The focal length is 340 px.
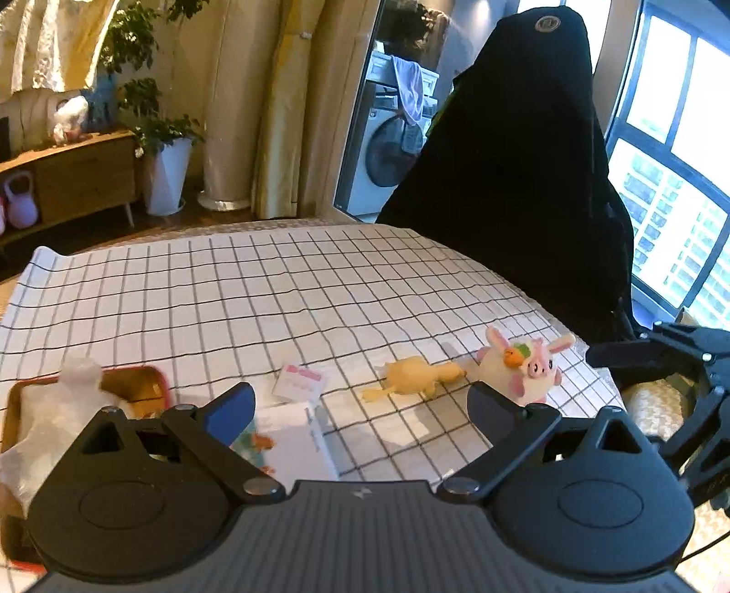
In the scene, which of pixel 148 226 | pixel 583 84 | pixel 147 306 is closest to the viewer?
pixel 147 306

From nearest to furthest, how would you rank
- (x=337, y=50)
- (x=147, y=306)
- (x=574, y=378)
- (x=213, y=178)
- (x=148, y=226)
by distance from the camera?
(x=147, y=306) → (x=574, y=378) → (x=337, y=50) → (x=148, y=226) → (x=213, y=178)

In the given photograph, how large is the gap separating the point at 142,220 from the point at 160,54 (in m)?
0.86

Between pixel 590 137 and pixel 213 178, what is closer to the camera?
pixel 590 137

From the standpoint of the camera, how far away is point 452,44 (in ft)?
6.05

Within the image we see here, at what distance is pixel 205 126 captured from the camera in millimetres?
1433

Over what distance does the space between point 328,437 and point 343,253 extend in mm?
368

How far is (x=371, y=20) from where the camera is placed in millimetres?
1137

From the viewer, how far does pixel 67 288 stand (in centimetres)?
37.7

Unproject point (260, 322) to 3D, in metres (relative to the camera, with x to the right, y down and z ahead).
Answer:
(-0.130, 0.024, 0.429)

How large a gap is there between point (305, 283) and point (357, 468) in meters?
0.30

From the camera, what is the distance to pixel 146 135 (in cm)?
116.9

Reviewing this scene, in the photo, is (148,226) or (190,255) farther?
(148,226)

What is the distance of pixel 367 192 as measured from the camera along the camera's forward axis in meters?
1.93

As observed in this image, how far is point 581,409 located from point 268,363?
443 millimetres

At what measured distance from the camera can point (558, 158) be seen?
0.64 metres

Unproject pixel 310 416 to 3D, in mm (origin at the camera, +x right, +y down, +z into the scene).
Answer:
(-48, 109, 314)

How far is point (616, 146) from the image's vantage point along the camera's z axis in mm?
1930

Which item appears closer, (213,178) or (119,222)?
(119,222)

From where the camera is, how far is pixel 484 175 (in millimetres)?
729

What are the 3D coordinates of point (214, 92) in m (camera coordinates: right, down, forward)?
(-0.710, -1.023, 1.306)

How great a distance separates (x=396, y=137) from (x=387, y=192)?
1.157 feet

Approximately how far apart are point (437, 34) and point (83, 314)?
2.72 meters
